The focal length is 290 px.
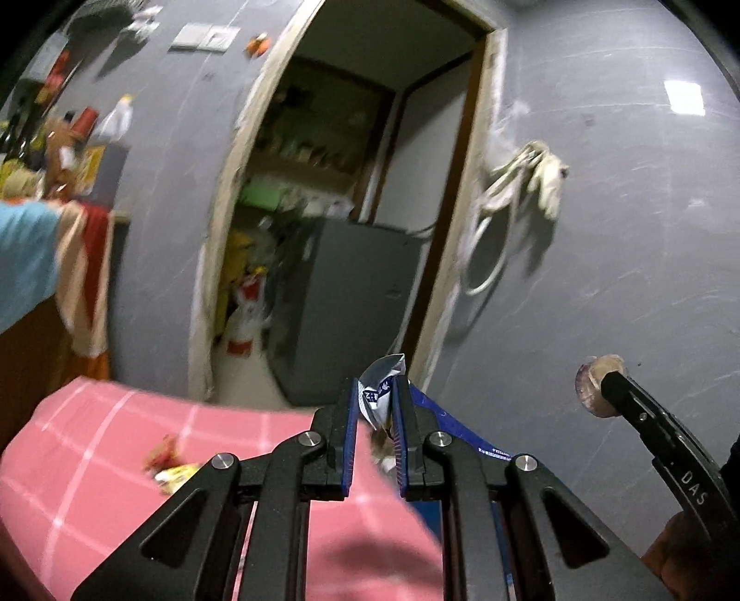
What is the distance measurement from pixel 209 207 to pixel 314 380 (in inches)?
34.14

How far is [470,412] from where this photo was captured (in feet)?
2.901

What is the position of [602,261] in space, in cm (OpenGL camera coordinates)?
(59.4, 12.9, -54.5)

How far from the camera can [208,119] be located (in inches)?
18.37

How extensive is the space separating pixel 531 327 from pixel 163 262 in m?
0.987

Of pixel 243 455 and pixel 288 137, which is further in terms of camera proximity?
pixel 288 137

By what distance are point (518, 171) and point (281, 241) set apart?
4.147ft

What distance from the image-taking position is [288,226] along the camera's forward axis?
1.472m

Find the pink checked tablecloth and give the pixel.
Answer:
(93, 438)

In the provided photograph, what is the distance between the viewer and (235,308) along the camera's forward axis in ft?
4.922

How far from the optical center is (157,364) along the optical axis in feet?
1.890

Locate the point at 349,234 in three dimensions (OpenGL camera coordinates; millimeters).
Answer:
(-87, 302, -1084)

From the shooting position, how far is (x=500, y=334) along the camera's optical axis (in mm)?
836

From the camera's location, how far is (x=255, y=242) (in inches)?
60.31

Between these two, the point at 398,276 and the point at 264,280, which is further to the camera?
the point at 264,280

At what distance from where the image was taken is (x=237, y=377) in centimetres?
131.3

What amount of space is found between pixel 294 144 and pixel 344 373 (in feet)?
5.075
